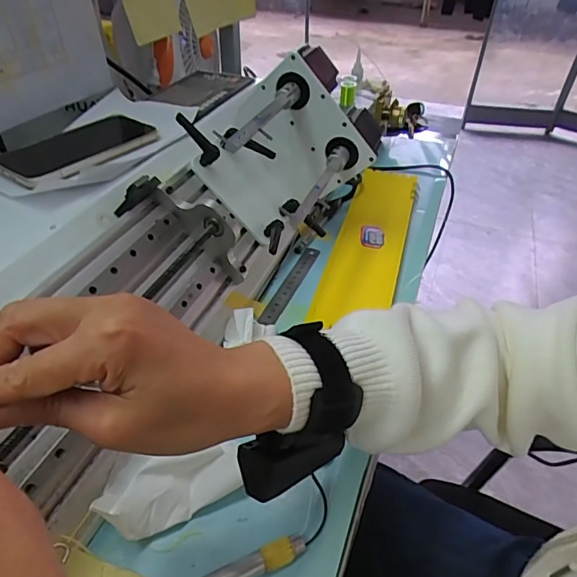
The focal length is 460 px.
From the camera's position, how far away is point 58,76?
21.76 inches

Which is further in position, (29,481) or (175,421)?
(29,481)

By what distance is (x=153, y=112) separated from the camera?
59.0 centimetres

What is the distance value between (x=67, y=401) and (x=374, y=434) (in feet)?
0.60

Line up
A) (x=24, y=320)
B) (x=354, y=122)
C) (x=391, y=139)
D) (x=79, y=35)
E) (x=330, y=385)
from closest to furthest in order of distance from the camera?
(x=24, y=320), (x=330, y=385), (x=354, y=122), (x=79, y=35), (x=391, y=139)

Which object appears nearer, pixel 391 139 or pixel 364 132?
pixel 364 132

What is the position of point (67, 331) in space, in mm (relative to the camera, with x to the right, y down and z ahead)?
(-99, 19, 205)

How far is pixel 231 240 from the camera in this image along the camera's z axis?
0.43 m

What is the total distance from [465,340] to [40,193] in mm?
374

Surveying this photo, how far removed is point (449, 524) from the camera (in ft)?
1.67

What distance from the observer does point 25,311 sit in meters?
0.20

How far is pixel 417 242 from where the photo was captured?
23.20 inches

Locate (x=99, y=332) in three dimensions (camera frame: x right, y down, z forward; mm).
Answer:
(-79, 18, 191)

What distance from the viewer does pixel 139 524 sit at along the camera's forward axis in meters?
0.31

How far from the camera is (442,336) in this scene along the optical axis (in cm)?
29.6

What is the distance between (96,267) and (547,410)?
0.34 m

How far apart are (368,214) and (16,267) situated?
0.45 meters

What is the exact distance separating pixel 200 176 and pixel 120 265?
15.3 cm

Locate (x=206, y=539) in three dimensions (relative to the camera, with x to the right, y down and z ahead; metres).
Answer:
(-0.057, 0.176, 0.322)

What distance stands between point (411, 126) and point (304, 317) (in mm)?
575

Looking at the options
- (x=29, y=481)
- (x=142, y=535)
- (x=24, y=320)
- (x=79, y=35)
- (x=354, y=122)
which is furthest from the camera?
(x=79, y=35)

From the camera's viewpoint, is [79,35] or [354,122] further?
[79,35]

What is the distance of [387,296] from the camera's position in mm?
520
